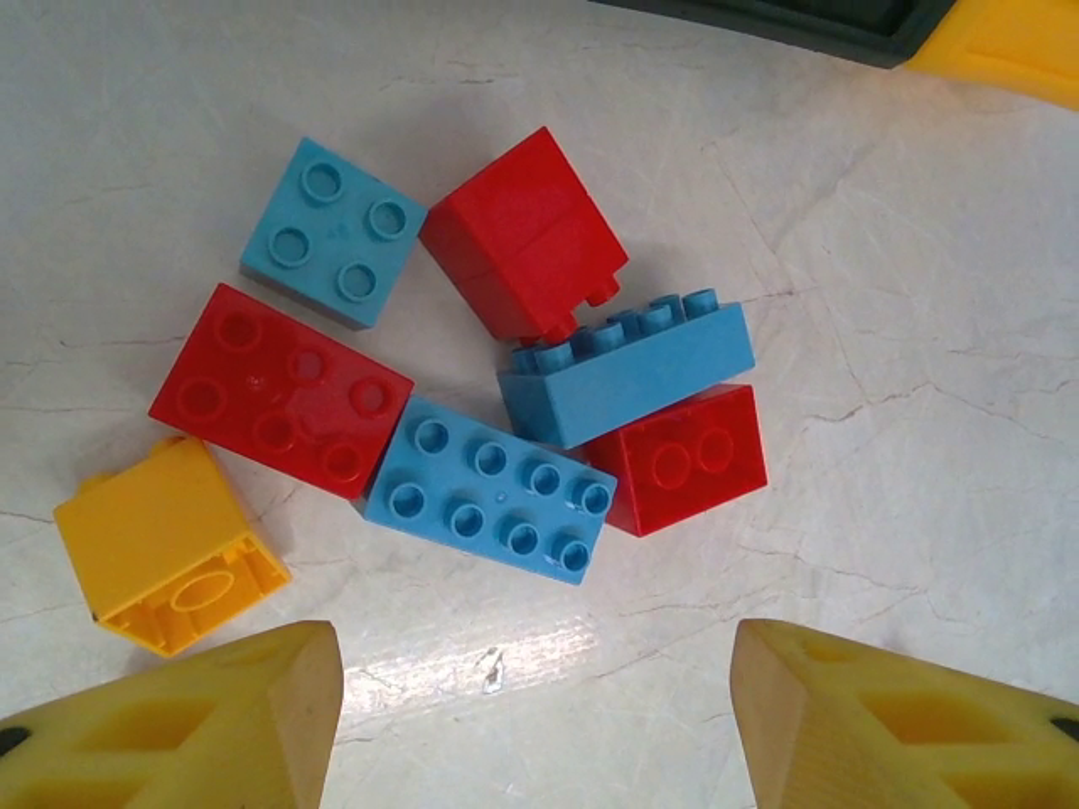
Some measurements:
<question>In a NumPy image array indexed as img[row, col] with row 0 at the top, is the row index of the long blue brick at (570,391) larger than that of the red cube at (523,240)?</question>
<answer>yes</answer>
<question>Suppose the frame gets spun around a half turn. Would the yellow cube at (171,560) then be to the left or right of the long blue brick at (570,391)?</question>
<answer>right</answer>
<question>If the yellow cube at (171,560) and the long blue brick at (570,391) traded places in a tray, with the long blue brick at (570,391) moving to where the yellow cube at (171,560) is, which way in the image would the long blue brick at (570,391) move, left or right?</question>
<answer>left</answer>
